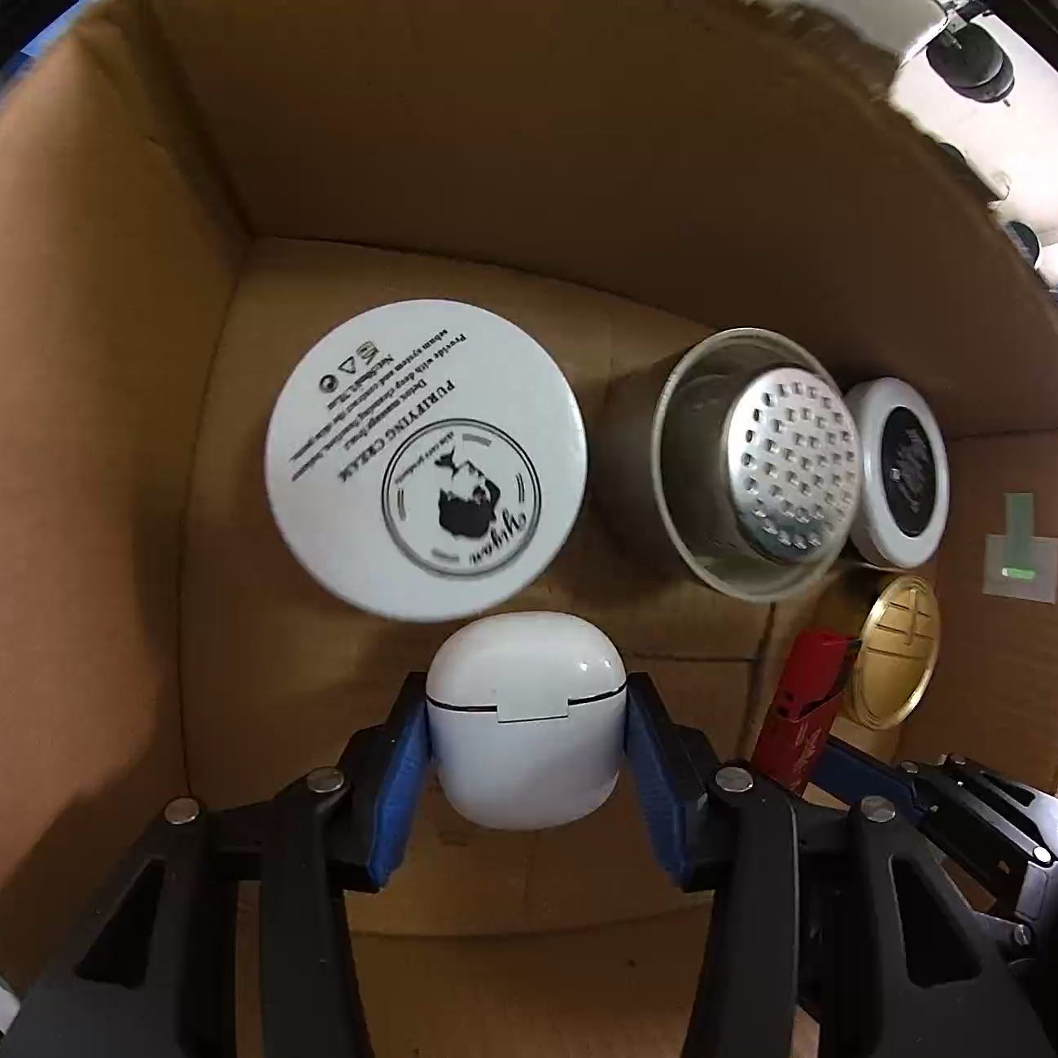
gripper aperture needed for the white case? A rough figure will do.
4 centimetres.
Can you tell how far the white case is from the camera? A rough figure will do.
9 centimetres.
